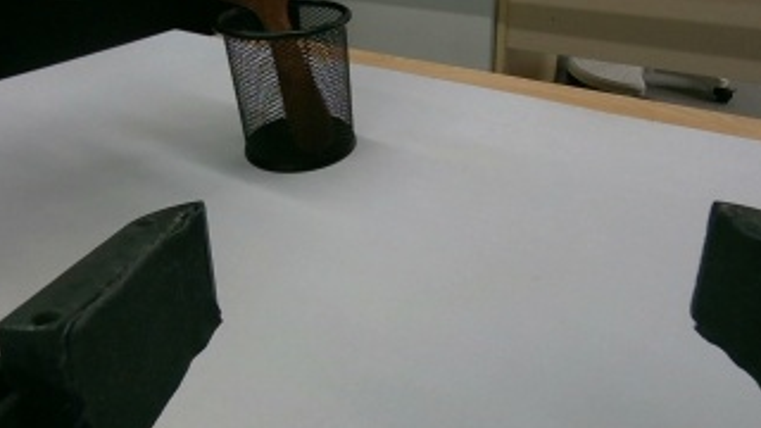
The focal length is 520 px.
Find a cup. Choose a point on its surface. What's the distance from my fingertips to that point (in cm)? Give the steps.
Where the fingertips would meet: at (446, 217), depth ≈ 11.2 cm
Cup: at (288, 86), depth ≈ 32.8 cm
Ahead = object depth - fingertip depth = 32.8 - 11.2 = 21.6 cm
Right of the fingertips ≈ -8.3 cm
Down from the fingertips ≈ -7.0 cm
Straight-line distance = √(ahead² + right² + down²) = √(21.6² + (-8.3)² + (-7.0)²) = 24.2 cm
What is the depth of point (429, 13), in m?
1.615
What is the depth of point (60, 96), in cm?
50.0
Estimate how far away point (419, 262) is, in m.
0.273
